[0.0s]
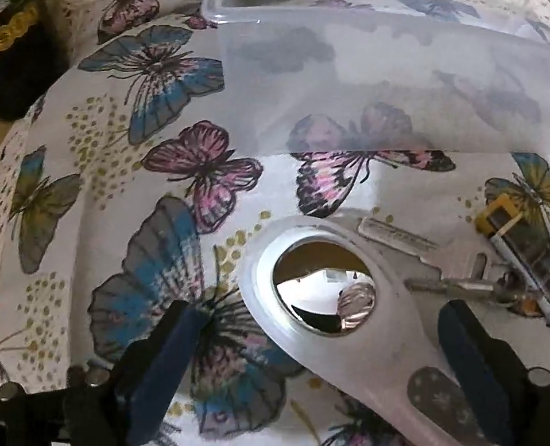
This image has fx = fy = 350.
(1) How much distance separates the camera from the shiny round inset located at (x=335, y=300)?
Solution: The camera is 10.0 cm from the shiny round inset located at (x=335, y=300).
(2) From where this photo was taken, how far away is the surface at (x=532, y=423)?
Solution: Maybe 4.7 cm.
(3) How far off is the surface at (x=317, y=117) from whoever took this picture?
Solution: The depth is 13.6 cm.
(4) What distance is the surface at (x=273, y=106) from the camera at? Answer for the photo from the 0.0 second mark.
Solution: 12.9 cm.
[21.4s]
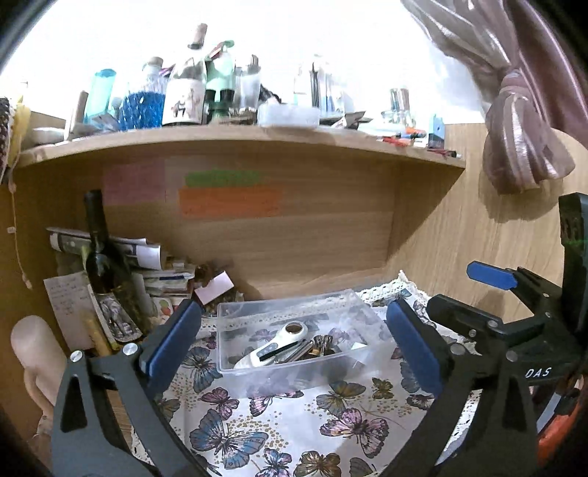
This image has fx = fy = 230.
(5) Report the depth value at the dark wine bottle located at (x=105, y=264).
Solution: Looks like 22.2 cm.
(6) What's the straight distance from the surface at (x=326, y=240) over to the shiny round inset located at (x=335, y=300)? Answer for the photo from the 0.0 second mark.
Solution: 1.8 cm or so.
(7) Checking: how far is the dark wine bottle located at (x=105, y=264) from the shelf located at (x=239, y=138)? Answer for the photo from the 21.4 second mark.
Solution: About 24.0 cm.
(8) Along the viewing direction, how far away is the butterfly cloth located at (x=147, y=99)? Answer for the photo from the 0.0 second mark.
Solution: Somewhere near 17.0 cm.
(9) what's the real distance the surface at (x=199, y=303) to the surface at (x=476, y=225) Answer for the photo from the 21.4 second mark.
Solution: About 56.6 cm apart.
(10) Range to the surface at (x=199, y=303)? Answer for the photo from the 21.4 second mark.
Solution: 39.6 cm.
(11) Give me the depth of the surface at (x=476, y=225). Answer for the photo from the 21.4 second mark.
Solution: Around 33.8 cm.
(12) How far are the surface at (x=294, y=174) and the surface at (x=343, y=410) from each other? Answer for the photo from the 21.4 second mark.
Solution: Best guess: 44.0 cm.
